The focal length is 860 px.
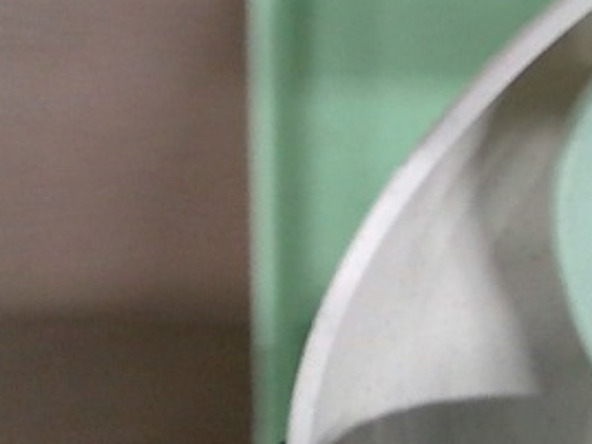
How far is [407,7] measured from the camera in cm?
16.4

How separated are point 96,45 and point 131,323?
5.7 cm

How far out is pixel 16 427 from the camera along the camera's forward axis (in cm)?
18.8

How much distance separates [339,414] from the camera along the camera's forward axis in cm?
13.0

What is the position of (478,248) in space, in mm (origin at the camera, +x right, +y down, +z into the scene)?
(30, 4, 138)

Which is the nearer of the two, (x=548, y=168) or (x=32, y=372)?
(x=548, y=168)

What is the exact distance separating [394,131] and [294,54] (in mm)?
25

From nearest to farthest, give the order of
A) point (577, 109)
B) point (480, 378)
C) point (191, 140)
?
1. point (577, 109)
2. point (480, 378)
3. point (191, 140)

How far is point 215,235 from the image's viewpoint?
17.8 cm

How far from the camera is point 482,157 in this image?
129mm

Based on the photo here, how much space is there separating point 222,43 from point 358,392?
0.241ft

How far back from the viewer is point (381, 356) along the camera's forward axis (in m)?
0.137

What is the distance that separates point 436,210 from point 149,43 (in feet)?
0.228

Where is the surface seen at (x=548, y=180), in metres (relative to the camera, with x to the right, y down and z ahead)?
(0.042, -0.007, 0.137)

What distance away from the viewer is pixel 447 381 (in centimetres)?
14.6

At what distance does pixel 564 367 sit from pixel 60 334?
100 mm

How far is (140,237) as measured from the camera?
17.8 centimetres

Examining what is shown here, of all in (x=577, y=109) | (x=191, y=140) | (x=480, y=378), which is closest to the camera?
(x=577, y=109)

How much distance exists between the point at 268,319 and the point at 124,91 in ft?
0.179

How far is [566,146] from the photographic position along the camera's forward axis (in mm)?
121

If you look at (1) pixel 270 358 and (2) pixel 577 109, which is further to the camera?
(1) pixel 270 358

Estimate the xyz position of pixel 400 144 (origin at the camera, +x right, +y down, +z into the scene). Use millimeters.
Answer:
(22, -16, 173)

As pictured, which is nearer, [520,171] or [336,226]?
[520,171]
